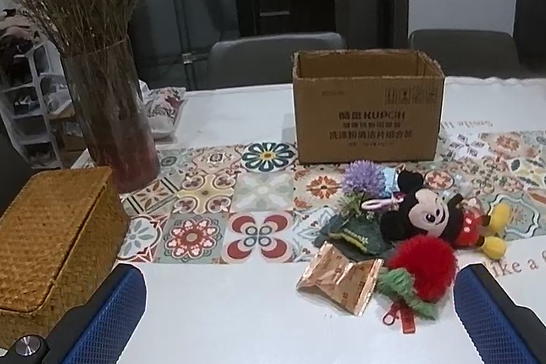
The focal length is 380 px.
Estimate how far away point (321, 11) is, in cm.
340.9
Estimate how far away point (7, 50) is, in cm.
137.9
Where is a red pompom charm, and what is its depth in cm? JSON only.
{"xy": [423, 270], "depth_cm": 35.1}
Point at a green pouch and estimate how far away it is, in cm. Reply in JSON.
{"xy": [356, 234], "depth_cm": 43.5}
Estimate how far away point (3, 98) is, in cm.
153.9
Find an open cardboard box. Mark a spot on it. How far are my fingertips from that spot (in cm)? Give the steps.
Where the fingertips would meet: pixel (298, 258), depth ≈ 13.1 cm
Open cardboard box: pixel (368, 109), depth ≈ 56.3 cm
Ahead = object depth - fingertip depth = 56.3 - 13.1 = 43.2 cm
Right of the fingertips ≈ 10.6 cm
Down from the fingertips ≈ -11.3 cm
Distance = √(ahead² + right² + down²) = √(43.2² + 10.6² + (-11.3)²) = 45.9 cm
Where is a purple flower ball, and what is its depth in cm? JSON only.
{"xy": [365, 177], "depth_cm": 46.7}
